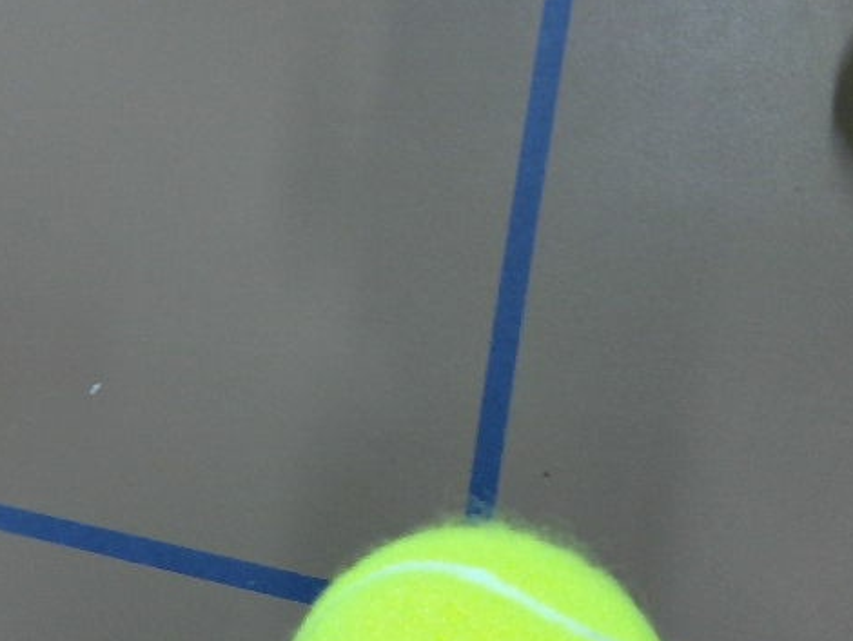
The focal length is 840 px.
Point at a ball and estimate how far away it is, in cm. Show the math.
Pixel: (485, 620)
Edge pixels: (303, 620), (647, 620)
Apparent span = 647 − 303 = 344 px
Real span ≈ 6.3 cm
Depth = focal length × real span ÷ apparent span = 840 × 6.3 ÷ 344 = 15.4 cm
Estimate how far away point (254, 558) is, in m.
0.312
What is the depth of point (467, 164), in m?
0.311
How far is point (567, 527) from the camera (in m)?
0.292
